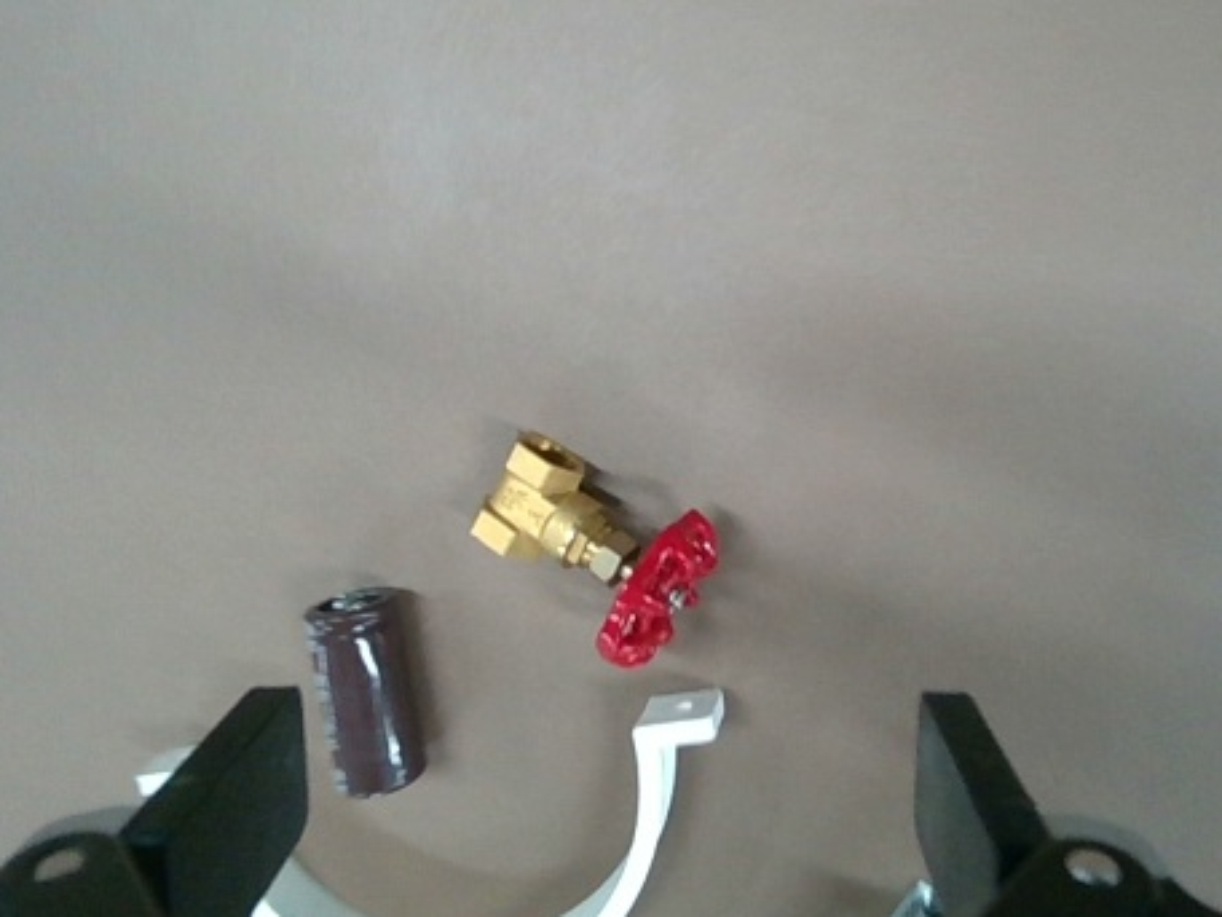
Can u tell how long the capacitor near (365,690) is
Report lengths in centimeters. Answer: Estimated 6.5 cm.
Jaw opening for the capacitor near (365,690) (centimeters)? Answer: Around 3.3 cm, I'd say.
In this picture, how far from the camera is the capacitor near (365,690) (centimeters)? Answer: It's 33.2 cm away.
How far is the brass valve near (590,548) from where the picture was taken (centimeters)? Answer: Roughly 32.0 cm from the viewpoint.
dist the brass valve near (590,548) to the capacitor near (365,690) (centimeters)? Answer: Straight line: 8.8 cm.
